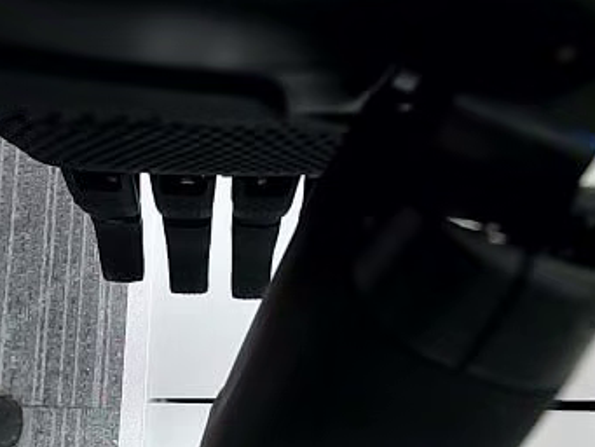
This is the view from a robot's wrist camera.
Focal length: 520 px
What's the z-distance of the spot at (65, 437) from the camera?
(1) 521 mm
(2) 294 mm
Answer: 1
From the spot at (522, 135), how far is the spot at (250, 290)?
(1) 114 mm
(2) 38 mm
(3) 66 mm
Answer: 1
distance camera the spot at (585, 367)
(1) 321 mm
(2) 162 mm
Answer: 2
